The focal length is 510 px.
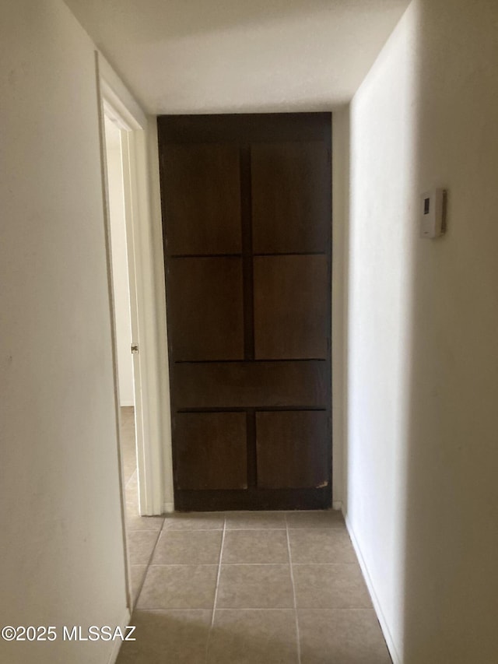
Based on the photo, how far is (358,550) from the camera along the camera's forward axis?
2502 mm

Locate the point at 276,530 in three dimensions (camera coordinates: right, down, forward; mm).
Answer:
(151, 1081, 2785)

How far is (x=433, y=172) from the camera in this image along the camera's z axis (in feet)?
4.58

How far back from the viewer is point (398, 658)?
1.79 m

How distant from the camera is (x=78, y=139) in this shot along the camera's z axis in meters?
1.60

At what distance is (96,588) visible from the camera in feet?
5.53

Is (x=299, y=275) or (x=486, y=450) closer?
(x=486, y=450)

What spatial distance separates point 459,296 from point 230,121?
6.25 feet

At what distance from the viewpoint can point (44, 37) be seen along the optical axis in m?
1.35

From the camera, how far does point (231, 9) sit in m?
1.56

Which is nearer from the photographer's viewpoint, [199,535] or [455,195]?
[455,195]

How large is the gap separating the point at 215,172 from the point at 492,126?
1.88m

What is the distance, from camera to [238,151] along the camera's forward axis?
2730 millimetres

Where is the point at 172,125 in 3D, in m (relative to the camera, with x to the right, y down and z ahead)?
(-0.41, -1.10, 2.72)

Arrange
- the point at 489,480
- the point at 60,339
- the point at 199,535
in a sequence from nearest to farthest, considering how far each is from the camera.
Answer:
the point at 489,480, the point at 60,339, the point at 199,535

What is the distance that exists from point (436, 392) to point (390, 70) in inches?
45.7

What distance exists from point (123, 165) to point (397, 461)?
2.00 metres

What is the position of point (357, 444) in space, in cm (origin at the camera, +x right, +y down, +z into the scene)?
(54, 56, 253)

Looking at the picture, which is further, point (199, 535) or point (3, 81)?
point (199, 535)

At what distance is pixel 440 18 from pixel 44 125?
1065 mm

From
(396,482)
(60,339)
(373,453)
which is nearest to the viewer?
(60,339)

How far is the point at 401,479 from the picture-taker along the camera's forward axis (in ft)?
5.75

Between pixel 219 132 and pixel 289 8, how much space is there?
1206mm
